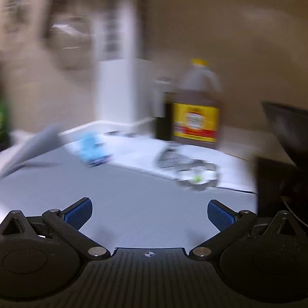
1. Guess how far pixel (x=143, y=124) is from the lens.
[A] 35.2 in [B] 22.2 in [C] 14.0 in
B
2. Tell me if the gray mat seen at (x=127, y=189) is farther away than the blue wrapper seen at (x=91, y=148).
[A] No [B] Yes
A
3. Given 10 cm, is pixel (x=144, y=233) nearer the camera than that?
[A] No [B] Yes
A
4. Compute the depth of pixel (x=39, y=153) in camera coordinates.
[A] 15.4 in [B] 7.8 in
A
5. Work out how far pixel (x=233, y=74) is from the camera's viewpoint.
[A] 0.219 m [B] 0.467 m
B
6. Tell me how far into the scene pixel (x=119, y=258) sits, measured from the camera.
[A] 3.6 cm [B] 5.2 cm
B
